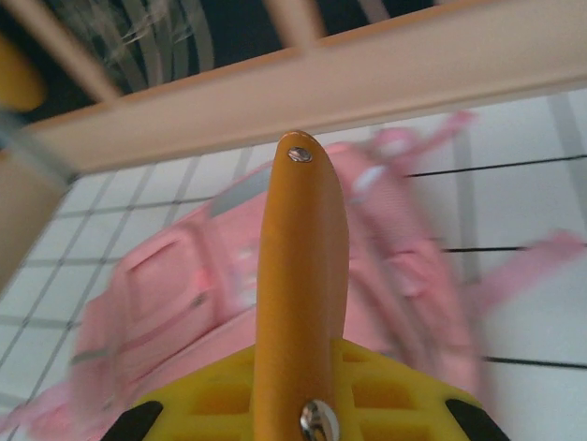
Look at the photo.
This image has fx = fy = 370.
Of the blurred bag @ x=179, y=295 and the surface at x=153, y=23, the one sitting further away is the surface at x=153, y=23.
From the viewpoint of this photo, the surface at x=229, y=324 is 316 mm away.
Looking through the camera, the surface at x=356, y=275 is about 304 mm away.
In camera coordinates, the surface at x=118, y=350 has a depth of 370 mm.
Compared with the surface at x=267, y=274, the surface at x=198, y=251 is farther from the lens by 322 mm.
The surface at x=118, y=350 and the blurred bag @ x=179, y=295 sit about 82 mm from each other.
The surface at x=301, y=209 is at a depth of 86 mm.
